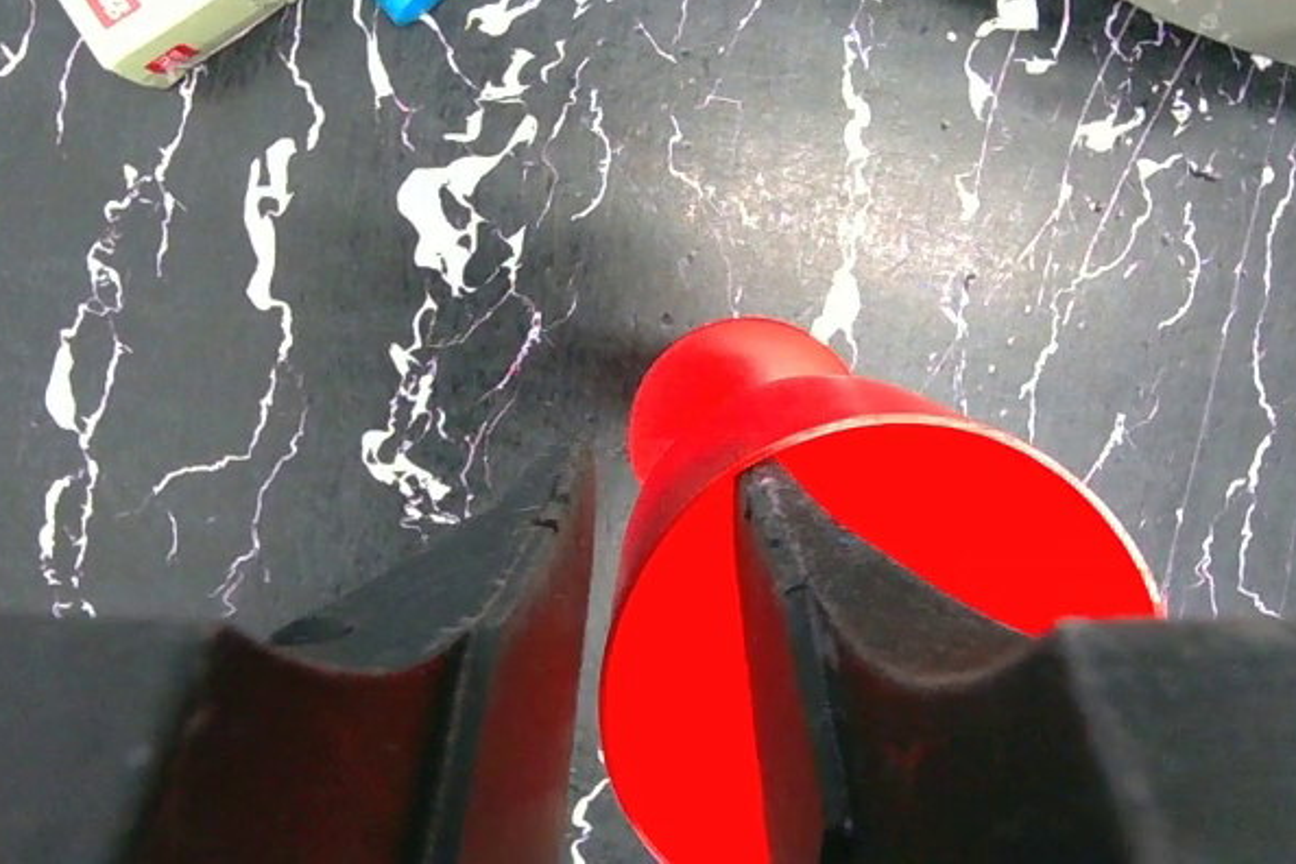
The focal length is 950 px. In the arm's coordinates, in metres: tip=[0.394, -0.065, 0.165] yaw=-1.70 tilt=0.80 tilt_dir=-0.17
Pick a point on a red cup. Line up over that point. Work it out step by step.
Red cup: at (939, 487)
Spot straight below the gripper: (659, 461)
Offset right in the picture ~ 0.039 m
Offset up in the picture ~ 0.000 m
Picture right, in the arm's axes = (cos(yaw), sin(yaw)) = (cos(-1.70), sin(-1.70)) = (-0.129, -0.992)
Picture up, in the arm's axes = (-sin(yaw), cos(yaw)) = (0.992, -0.129)
Move = offset right * picture right + offset up * picture up = 0.039 * (-0.129, -0.992) + 0.000 * (0.992, -0.129) = (-0.005, -0.039) m
New position = tip + move = (0.394, -0.065) + (-0.005, -0.039) = (0.389, -0.104) m
Length of the move = sqrt((-0.005)**2 + (-0.039)**2) = 0.039 m
Lined up already (within 0.02 m)? 0.039 >= 0.02, so no
